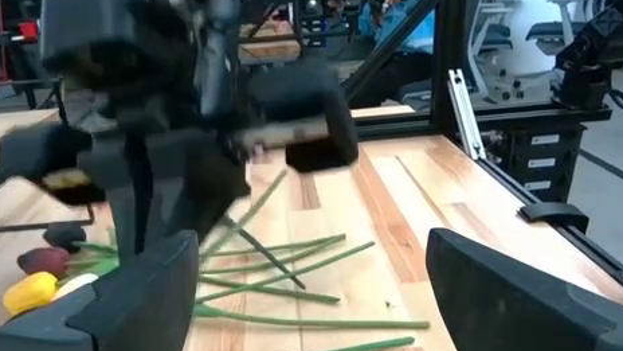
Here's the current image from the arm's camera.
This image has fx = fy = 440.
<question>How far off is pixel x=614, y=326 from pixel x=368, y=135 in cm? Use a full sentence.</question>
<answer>Measured point to point, pixel x=368, y=135 and pixel x=614, y=326 are 68.8 cm apart.</answer>
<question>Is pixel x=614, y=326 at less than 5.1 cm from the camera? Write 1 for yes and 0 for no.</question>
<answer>0</answer>
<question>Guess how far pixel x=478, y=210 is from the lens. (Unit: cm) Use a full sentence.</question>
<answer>The camera sees pixel x=478, y=210 at a depth of 51.5 cm.</answer>
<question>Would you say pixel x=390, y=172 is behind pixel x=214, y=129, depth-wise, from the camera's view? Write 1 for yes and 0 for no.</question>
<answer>1</answer>
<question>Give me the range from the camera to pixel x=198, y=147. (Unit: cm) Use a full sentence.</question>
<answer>Pixel x=198, y=147 sits 19.0 cm from the camera.</answer>
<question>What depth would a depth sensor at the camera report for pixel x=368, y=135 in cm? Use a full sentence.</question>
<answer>Pixel x=368, y=135 has a depth from the camera of 74.4 cm.</answer>
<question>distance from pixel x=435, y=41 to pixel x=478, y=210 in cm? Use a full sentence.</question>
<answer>Pixel x=478, y=210 lies at a distance from pixel x=435, y=41 of about 30.9 cm.</answer>
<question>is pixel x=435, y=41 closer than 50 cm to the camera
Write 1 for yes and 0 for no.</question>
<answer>0</answer>
